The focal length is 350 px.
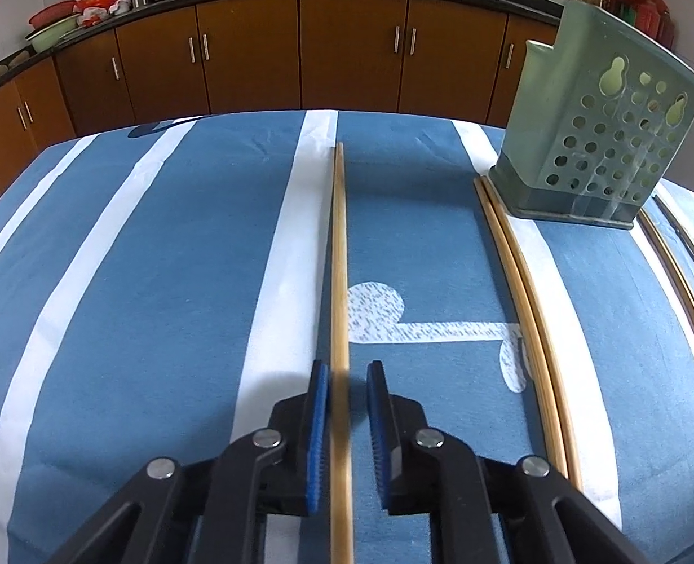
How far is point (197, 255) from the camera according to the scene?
16.8cm

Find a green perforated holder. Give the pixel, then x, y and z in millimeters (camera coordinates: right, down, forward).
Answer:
(601, 135), at (149, -87, 149)

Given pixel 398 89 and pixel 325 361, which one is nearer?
pixel 325 361

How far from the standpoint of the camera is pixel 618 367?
0.131 metres

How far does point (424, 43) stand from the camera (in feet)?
3.300

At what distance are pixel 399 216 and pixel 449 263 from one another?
0.135ft

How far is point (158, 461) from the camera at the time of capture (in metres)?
0.064

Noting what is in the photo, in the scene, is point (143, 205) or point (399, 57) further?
point (399, 57)

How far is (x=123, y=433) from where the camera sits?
10.6cm

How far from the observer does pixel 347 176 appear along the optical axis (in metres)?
0.216

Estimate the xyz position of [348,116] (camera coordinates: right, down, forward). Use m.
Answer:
(0.001, -0.143, 0.277)

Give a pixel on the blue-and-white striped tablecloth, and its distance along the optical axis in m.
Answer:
(122, 316), 0.141 m

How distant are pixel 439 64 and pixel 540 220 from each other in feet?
3.853

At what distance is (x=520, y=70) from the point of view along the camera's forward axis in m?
1.036

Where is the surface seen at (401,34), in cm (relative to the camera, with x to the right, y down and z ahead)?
(19.0, -87.5, 98.5)

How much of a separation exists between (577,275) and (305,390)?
0.163 meters

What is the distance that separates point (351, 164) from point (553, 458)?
0.674ft

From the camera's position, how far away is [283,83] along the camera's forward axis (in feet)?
3.741

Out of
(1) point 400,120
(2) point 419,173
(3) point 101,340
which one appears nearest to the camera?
(3) point 101,340
